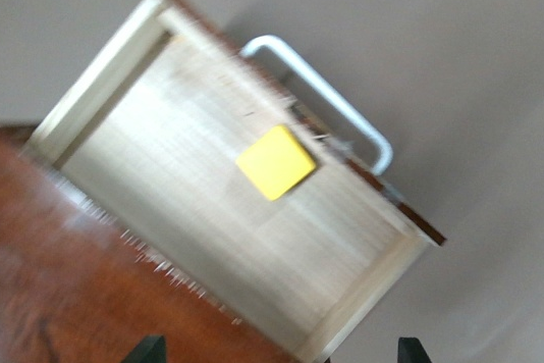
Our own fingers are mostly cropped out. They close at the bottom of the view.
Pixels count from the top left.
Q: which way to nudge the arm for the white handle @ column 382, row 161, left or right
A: Right, as far as I can tell.
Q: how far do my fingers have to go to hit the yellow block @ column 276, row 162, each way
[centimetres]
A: 1.9 centimetres left, 7.6 centimetres up and 21.3 centimetres forward in the gripper frame.
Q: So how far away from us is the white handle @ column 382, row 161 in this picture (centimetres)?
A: That's 42.6 centimetres.
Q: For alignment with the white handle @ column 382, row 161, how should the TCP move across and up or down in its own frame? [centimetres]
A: To line the gripper up with the white handle @ column 382, row 161 in its own frame, it should move 9.0 centimetres right and 7.7 centimetres up.
